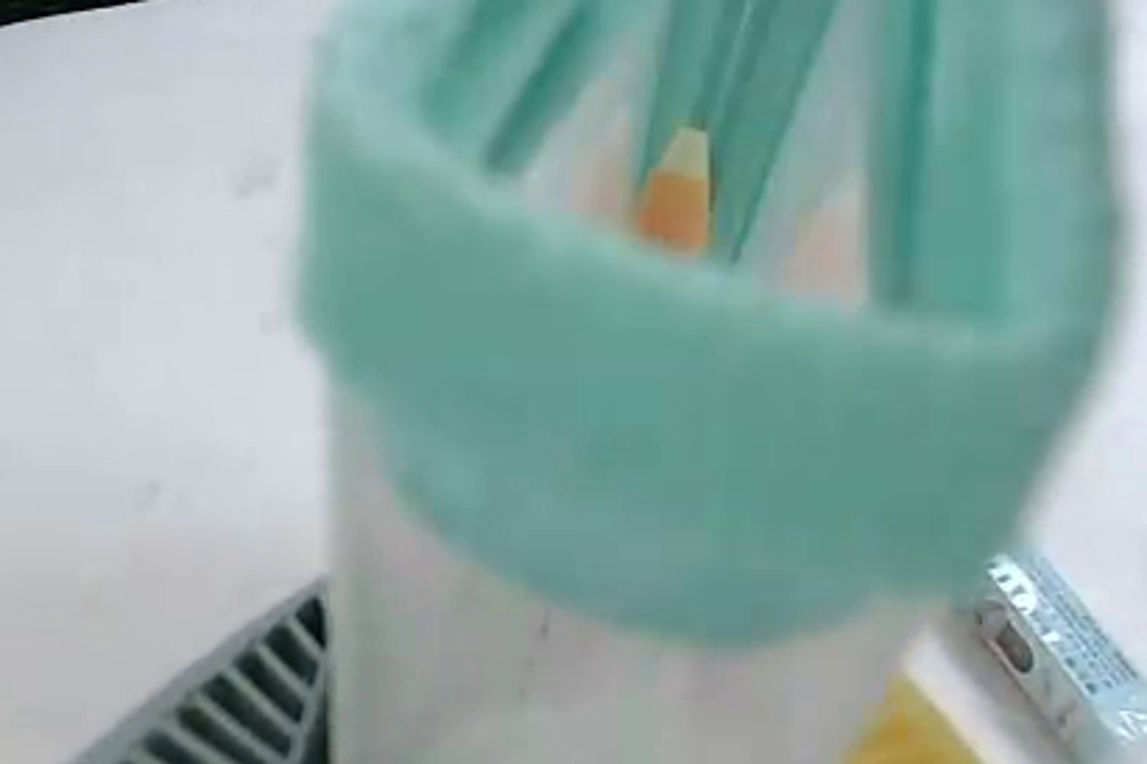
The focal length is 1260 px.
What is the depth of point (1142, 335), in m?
0.331
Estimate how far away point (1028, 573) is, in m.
0.262
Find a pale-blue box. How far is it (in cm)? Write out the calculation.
Location: (1064, 662)
Opposite edges: (1023, 692), (1103, 631)
Apparent size = √((1103 − 1023)² + (692 − 631)²) = 101 px
Physical size ≈ 2.0 cm
Distance = focal length × physical size / apparent size = 1260 × 2.0 / 101 = 25.0 cm
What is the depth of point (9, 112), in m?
0.384
